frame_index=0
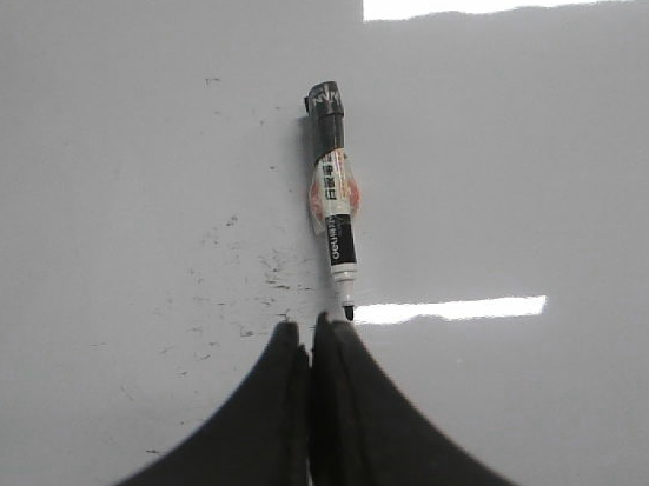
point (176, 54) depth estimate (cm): 36
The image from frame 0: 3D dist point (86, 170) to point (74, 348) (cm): 11
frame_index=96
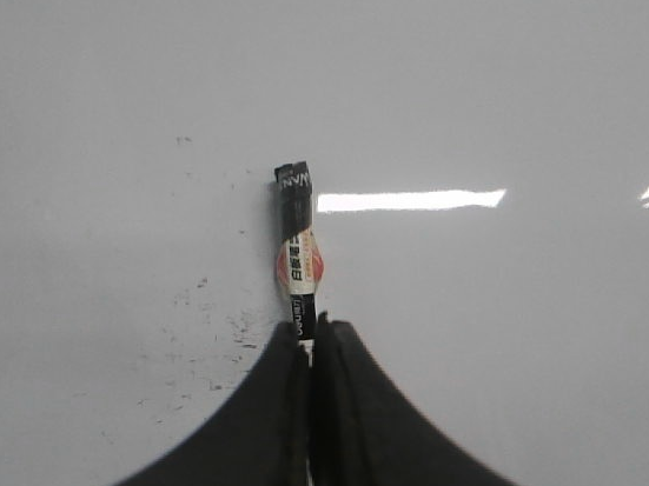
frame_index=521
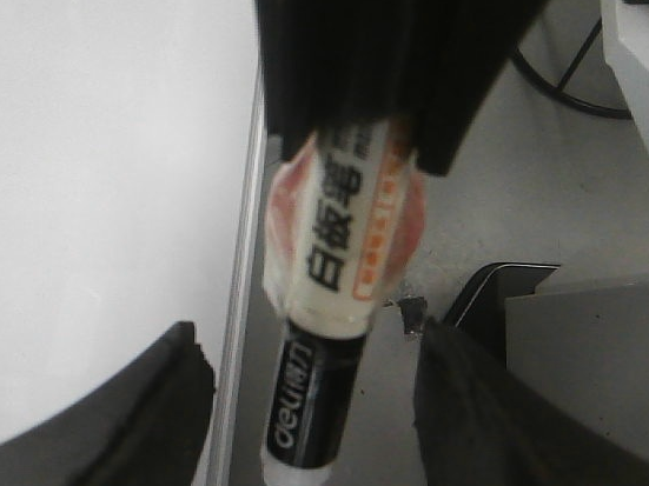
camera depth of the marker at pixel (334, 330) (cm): 10
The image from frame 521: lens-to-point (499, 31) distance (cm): 7
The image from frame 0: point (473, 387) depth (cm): 33
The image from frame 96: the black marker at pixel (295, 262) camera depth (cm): 33
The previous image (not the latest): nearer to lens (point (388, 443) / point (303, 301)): point (388, 443)
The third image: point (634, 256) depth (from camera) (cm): 110
